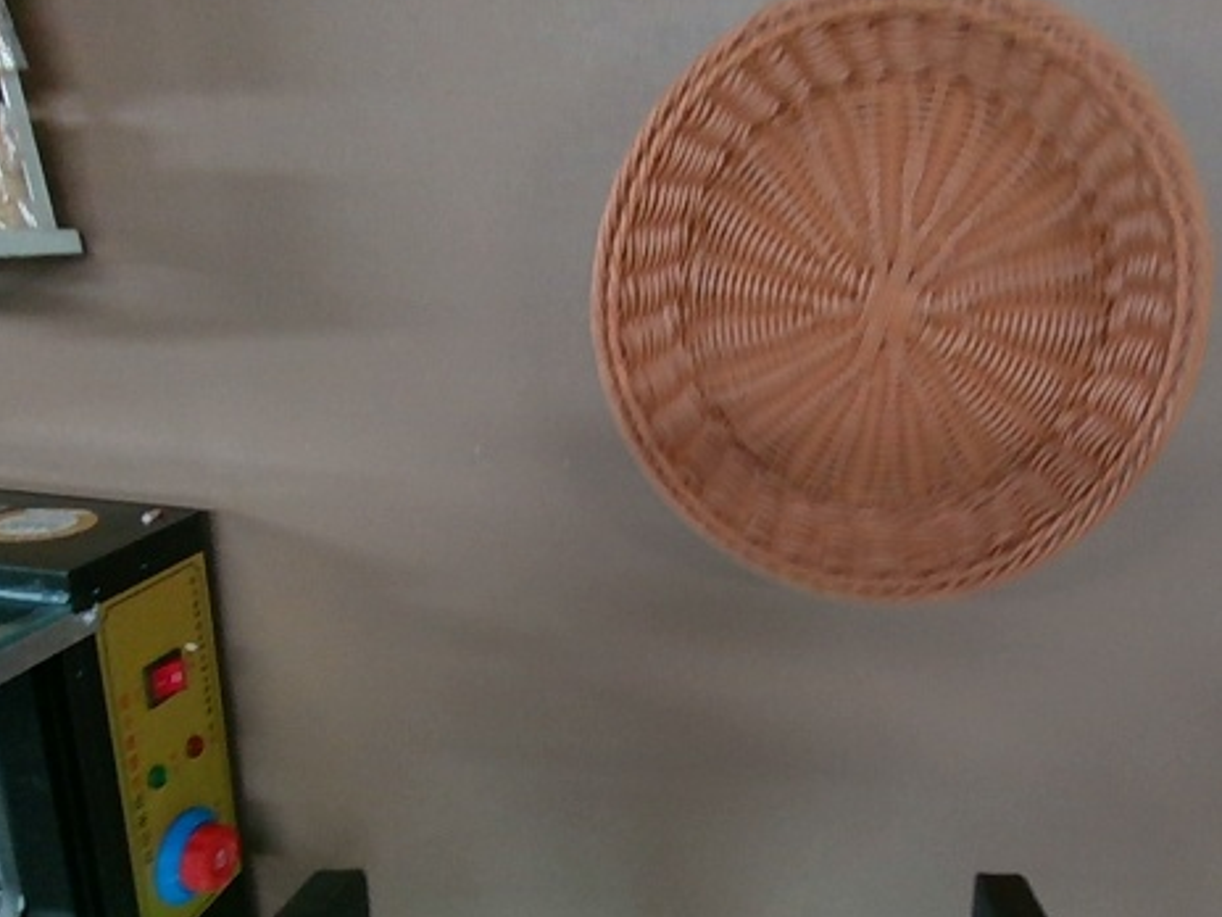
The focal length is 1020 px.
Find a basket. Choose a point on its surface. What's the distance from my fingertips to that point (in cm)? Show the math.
Where the fingertips would meet: at (679, 889), depth ~ 16.3 cm
Basket: at (904, 280), depth ~ 52.5 cm
Ahead = object depth - fingertip depth = 52.5 - 16.3 = 36.2 cm
Right of the fingertips ~ 8.9 cm
Down from the fingertips ~ -19.7 cm
Distance = sqrt(ahead**2 + right**2 + down**2) = sqrt(36.2**2 + 8.9**2 + (-19.7)**2) = 42.2 cm
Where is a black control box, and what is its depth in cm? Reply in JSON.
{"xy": [146, 760], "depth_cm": 57.4}
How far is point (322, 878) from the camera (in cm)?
13.9
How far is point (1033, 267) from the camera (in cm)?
51.5
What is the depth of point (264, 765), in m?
0.678
